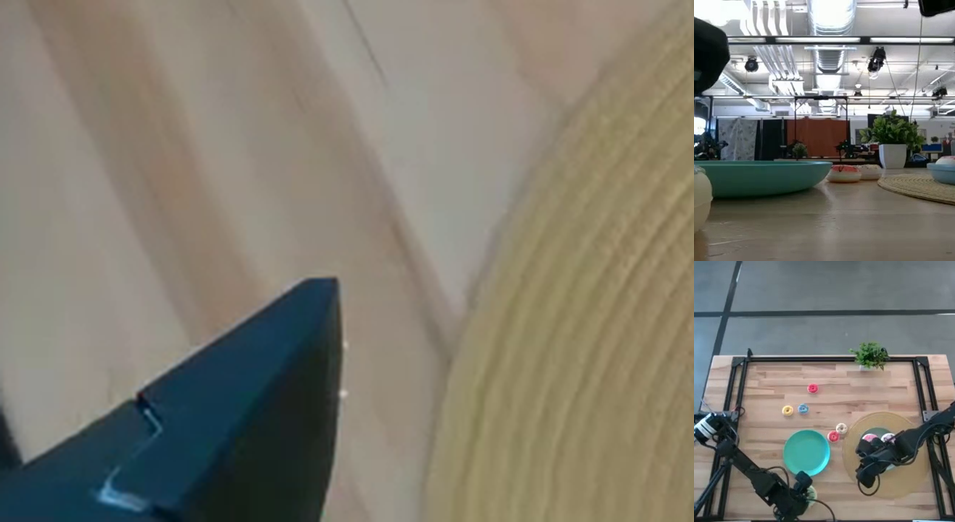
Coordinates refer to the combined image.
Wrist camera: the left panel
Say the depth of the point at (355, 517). 23.5 centimeters
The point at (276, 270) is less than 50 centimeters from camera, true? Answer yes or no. yes
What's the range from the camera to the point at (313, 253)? 23.6 centimeters
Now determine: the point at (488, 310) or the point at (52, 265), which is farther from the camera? the point at (52, 265)
